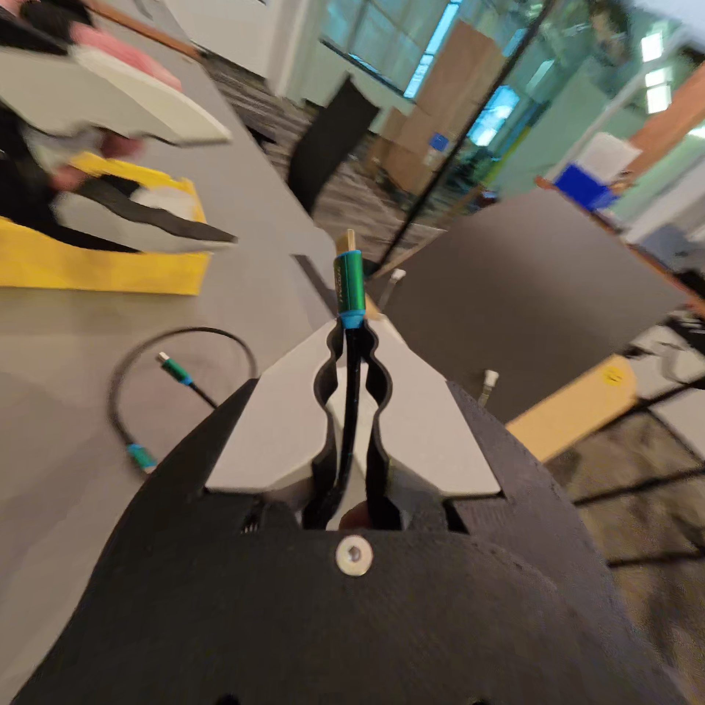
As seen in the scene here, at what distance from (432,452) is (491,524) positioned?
0.019 meters

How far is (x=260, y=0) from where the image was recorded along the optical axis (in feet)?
12.164

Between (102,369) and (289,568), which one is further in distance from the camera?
(102,369)

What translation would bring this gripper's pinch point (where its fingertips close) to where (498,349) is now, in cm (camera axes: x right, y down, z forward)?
(20.1, 1.1, 25.5)

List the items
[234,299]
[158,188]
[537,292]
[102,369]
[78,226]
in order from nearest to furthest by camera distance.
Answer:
[78,226] < [158,188] < [102,369] < [537,292] < [234,299]

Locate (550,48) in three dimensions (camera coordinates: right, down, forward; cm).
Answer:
(262.0, -402.3, 391.1)

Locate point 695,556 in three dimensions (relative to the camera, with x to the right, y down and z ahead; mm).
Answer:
(1333, 793, 1150)

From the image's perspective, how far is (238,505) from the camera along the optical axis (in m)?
0.061

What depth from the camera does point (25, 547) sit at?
0.265 m

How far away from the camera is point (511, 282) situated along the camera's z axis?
44.2 cm

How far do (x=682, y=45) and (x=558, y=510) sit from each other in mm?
4705

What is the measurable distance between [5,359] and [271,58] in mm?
5738

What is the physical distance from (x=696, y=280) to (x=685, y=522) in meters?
2.378

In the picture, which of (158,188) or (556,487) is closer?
(556,487)

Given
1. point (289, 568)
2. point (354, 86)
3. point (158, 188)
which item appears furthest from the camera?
point (354, 86)

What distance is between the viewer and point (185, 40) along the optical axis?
1.361 m

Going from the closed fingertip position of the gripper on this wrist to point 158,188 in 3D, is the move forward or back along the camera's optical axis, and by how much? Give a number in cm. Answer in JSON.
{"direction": "forward", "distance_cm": 4.7}

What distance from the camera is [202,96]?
1165mm

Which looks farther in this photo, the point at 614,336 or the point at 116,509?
the point at 614,336

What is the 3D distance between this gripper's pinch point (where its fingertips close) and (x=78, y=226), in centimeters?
17.2

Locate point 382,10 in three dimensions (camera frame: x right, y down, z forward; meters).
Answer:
(0.422, -4.882, 4.222)

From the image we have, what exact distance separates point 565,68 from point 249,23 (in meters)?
4.179

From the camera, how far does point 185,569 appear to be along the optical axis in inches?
1.89

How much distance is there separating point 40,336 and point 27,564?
0.259 m

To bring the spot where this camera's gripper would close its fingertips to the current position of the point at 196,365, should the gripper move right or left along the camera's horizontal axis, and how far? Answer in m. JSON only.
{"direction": "left", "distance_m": 0.237}

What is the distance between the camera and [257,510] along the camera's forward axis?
0.061 meters

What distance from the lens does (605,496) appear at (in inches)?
49.90
